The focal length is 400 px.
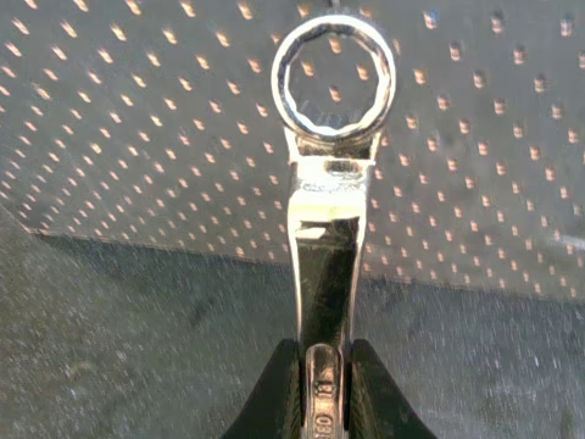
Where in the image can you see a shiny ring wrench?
(329, 207)

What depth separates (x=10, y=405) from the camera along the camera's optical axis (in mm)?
294

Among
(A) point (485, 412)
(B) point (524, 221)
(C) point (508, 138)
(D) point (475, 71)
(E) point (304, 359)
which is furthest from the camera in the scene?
(A) point (485, 412)

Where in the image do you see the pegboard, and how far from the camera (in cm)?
(117,122), 24.1 cm

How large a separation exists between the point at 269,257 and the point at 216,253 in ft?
0.158

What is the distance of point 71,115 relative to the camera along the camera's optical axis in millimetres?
244

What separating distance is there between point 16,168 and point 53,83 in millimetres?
110

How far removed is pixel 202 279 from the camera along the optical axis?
0.334 m

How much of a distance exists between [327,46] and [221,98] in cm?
6.6

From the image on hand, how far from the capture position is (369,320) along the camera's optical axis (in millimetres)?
301

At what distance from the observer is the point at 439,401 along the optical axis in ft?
0.868

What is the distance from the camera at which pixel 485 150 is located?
7.92 inches

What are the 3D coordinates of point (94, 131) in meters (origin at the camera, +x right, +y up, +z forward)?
(-0.122, 0.055, 0.252)

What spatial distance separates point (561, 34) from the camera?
149 millimetres

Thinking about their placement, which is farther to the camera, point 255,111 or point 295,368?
point 255,111

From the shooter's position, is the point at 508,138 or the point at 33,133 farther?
the point at 33,133

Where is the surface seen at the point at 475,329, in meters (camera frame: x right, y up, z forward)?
(0.138, -0.083, 0.288)

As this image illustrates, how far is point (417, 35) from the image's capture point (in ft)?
0.530

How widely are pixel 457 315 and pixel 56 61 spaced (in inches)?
12.06
